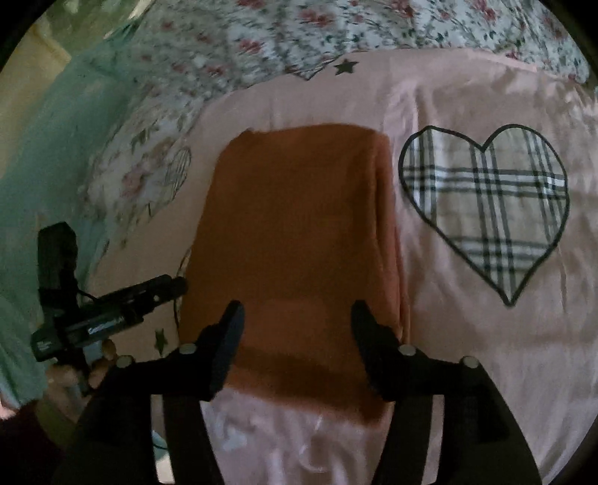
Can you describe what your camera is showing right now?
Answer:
A folded orange-brown cloth lies on pale pink bedding with a plaid heart and floral fabric, with black gripper jaws in the foreground and a hand with a black device at the left.
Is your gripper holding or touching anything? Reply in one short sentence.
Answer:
The jaws are open and don't appear to be holding anything.
How far is the point at 126,177 from me, looking through this camera?
Answer:
Roughly 0.445 m.
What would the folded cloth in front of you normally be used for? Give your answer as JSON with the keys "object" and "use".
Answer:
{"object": "folded cloth, probably a towel", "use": "drying or wiping things"}
Tell me the distance from the viewpoint to the pink sheet at 467,336.
Answer:
Maybe 0.130 m.
is the point at 353,230 closer than 0.28 m to the camera
Write 1 for yes and 0 for no.
Answer:
1
For this image, is the point at 450,350 less than 0.3 m away from the camera? Write 1 for yes and 0 for no.
Answer:
1
